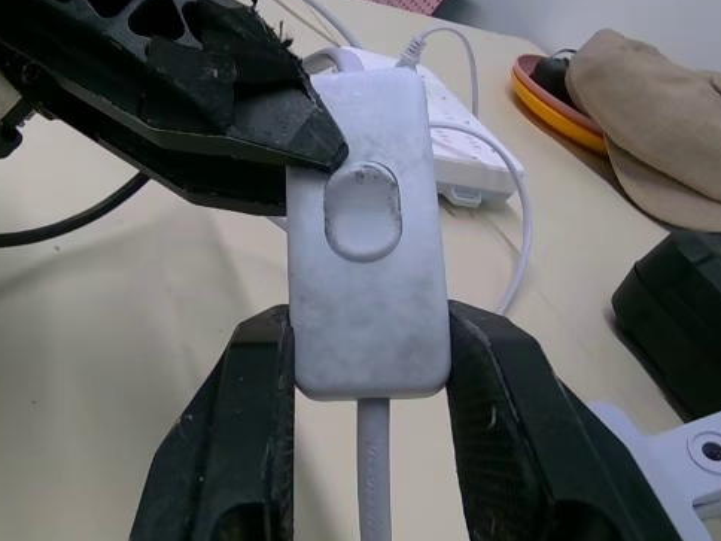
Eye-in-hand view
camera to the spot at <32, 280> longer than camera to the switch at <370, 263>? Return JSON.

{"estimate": true}

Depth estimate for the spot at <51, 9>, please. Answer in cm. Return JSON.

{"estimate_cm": 8.8}

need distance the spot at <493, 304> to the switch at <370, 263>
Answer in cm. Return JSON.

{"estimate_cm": 25.1}

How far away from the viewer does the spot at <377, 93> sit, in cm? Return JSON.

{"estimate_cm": 9.7}

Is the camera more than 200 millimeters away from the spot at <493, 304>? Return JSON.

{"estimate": true}

